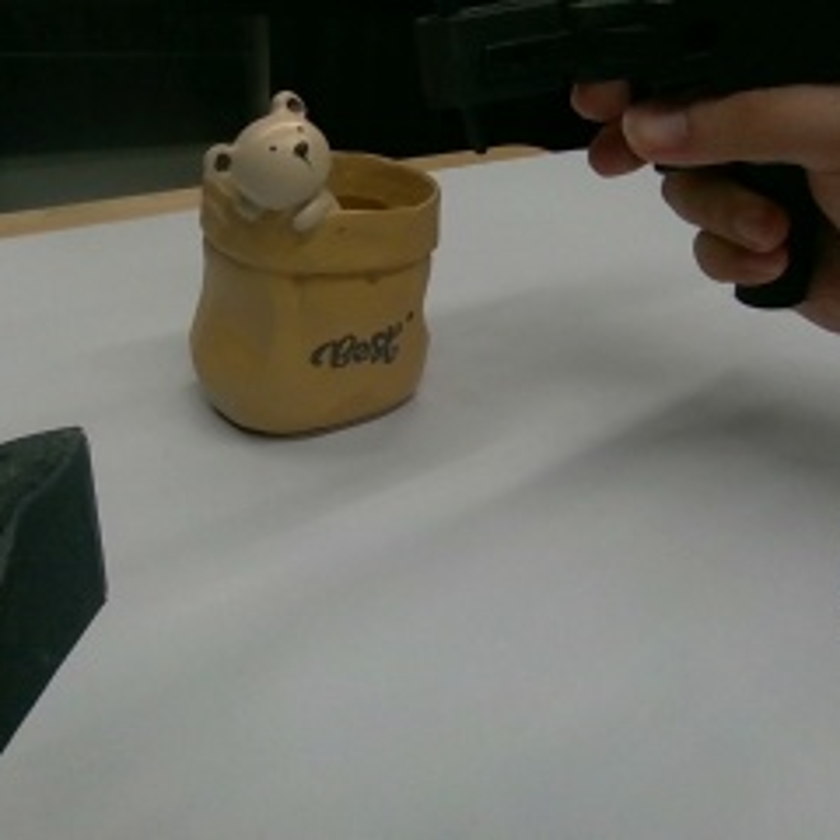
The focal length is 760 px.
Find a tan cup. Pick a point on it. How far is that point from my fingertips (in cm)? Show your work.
Where the fingertips would meet: pixel (461, 471), depth ≈ 11.4 cm
Tan cup: pixel (309, 320), depth ≈ 23.4 cm
Forward = object depth − fingertip depth = 23.4 − 11.4 = 12.0 cm
Right of the fingertips ≈ -3.6 cm
Down from the fingertips ≈ -3.8 cm
Total distance = √(forward² + right² + down²) = √(12.0² + (-3.6)² + (-3.8)²) = 13.1 cm
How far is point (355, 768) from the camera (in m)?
0.16
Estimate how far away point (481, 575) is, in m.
0.21
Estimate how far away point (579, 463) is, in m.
0.26
